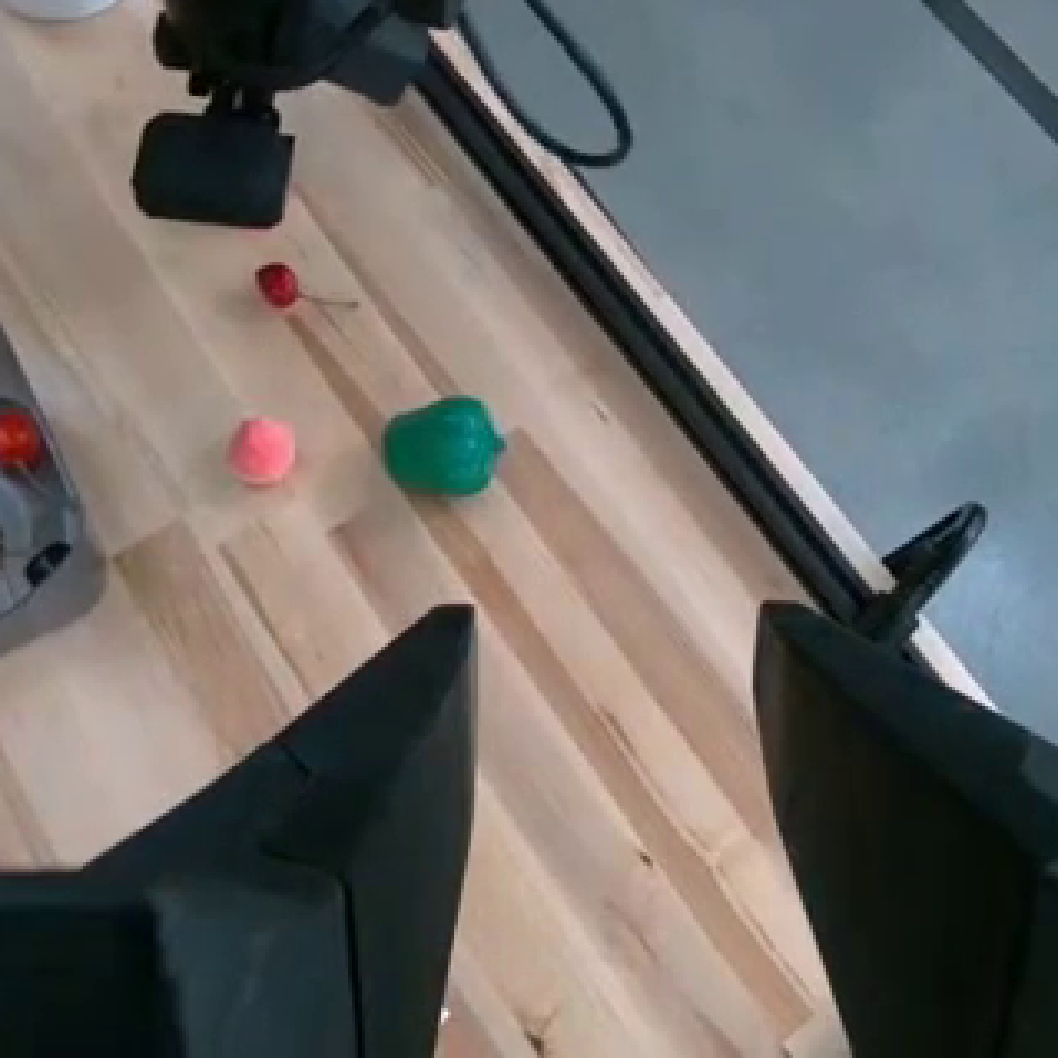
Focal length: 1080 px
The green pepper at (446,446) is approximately 56mm in width.
